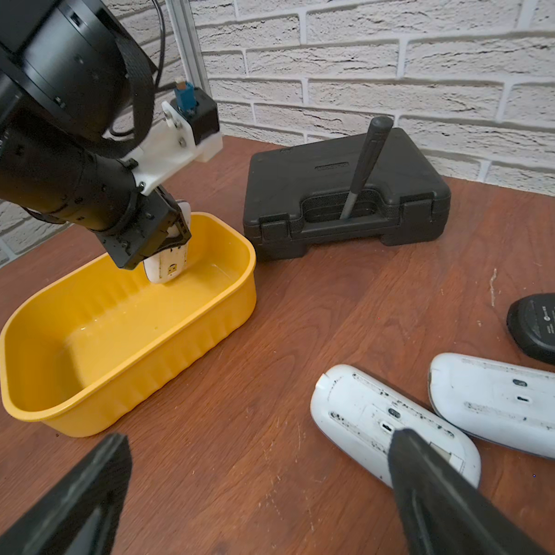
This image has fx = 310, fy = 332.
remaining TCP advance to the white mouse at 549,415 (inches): 3
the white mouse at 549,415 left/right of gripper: right
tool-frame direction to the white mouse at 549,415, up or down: down
